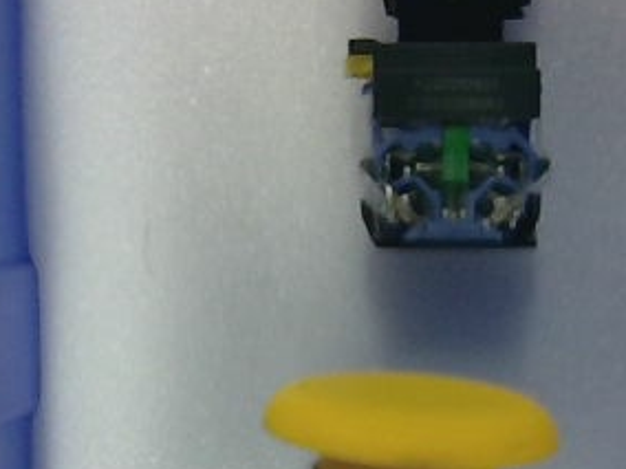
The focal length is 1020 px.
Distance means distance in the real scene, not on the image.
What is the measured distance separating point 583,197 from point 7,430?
0.14m

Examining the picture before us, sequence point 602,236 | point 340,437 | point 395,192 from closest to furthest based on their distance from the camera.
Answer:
1. point 340,437
2. point 395,192
3. point 602,236

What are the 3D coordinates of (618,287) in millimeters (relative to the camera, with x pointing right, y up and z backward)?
(68, -12, -227)

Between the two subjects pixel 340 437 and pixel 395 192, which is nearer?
pixel 340 437

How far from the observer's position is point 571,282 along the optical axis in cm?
22.8

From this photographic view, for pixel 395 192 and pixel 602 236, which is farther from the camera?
pixel 602 236

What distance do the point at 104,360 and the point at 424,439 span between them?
121 millimetres

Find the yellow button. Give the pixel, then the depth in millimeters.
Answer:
[411,421], 132 millimeters

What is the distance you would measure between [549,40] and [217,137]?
76mm

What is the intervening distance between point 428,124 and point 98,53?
7.9 cm

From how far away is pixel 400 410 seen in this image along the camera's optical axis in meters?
0.14

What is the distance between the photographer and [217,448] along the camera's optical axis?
0.23 metres

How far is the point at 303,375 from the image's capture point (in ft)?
0.76

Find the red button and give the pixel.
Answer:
[450,38]

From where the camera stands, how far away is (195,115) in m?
0.23

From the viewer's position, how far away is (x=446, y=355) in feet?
0.75

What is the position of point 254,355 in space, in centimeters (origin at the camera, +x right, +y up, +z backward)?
(-1.3, -2.8, -23.2)

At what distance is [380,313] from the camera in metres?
0.23

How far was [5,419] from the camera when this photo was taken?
21.3 cm
